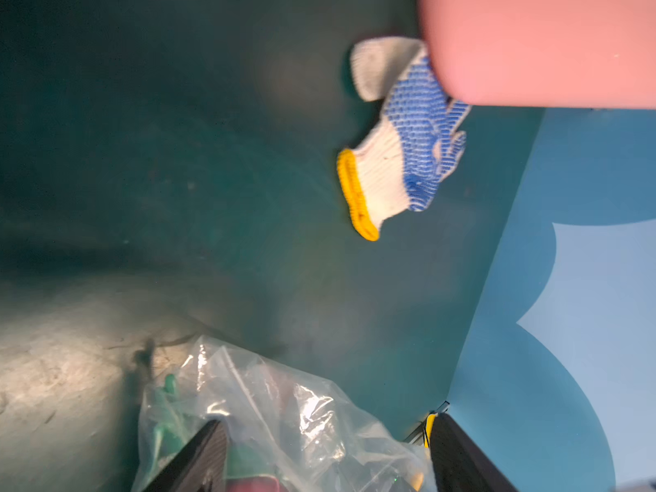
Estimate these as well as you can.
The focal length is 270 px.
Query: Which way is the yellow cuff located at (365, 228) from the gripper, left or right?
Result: Right!
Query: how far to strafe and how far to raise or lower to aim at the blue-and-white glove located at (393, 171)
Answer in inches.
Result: The offset is 1.9 inches to the right and 2.0 inches up.
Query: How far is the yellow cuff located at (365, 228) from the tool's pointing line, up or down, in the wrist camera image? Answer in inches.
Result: Move 0.5 inches up.
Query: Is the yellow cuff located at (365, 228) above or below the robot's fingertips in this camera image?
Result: The yellow cuff located at (365, 228) appears above the robot's fingertips in the camera image.
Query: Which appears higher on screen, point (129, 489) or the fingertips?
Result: In the 2D image, the fingertips appear higher than point (129, 489).
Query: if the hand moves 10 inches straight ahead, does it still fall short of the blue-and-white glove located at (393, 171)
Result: Nope.
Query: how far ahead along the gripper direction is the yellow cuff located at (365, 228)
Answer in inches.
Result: Around 5.4 inches to go.
